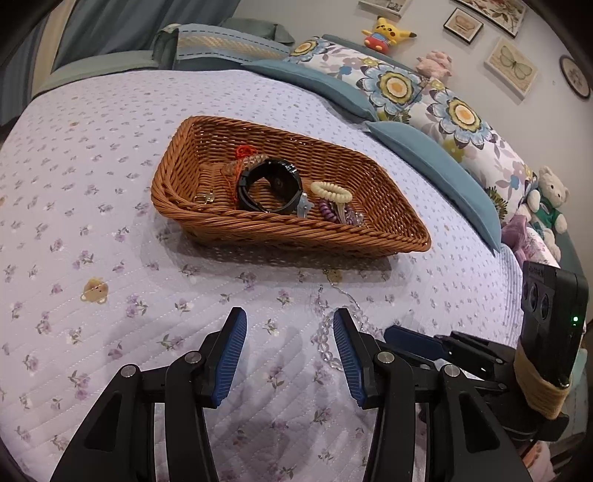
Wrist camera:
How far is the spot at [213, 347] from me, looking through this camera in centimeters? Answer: 8.6 centimeters
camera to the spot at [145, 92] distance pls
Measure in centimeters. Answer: 36.8 centimeters
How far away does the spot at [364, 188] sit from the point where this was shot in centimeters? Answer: 33.8 centimeters
